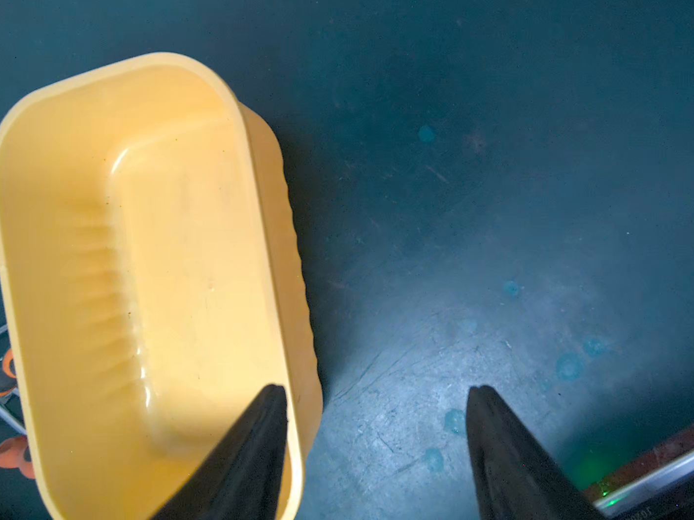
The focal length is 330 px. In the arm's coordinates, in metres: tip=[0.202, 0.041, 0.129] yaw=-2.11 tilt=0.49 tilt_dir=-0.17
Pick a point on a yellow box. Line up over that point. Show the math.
Yellow box: at (150, 276)
Going straight down, the gripper lands at: (406, 302)
Error right in the image ≈ -0.190 m
Error up in the image ≈ 0.010 m
Image right, in the arm's axes = (cos(yaw), sin(yaw)) = (cos(-2.11), sin(-2.11)) = (-0.513, -0.858)
Image up, in the arm's axes = (-sin(yaw), cos(yaw)) = (0.858, -0.513)
Move = error right × image right + error up × image up = -0.190 × (-0.513, -0.858) + 0.010 × (0.858, -0.513) = (0.106, 0.158) m
Target = tip + move = (0.202, 0.041) + (0.106, 0.158) = (0.308, 0.199) m
Length of the move = √(0.106² + 0.158²) = 0.190 m
Lined up to begin with (within 0.02 m)? 0.190 ≥ 0.02, so no
